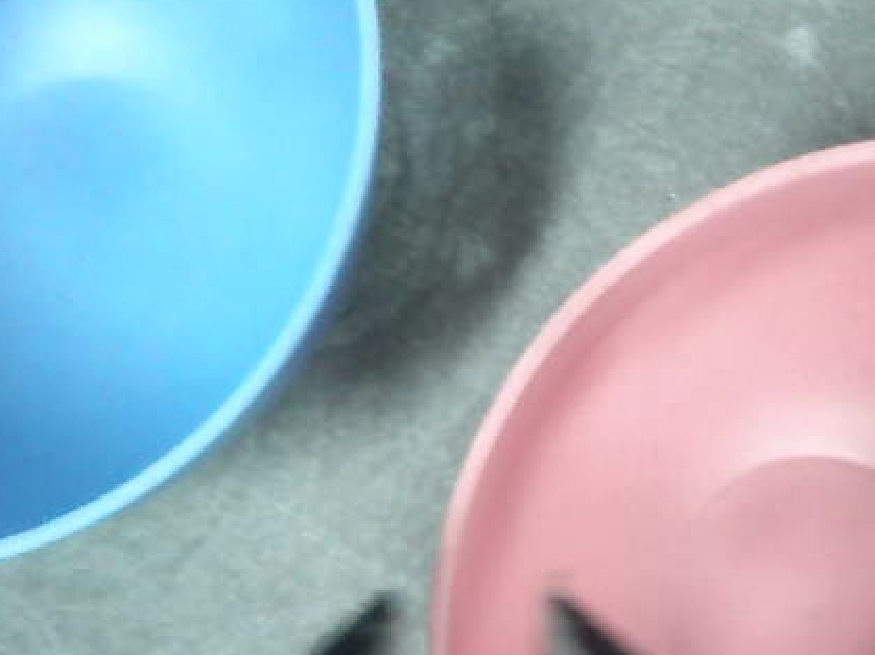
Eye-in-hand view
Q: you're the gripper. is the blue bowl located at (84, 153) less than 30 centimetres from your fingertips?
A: yes
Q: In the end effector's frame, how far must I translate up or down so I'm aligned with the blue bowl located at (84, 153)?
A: 5.5 centimetres up
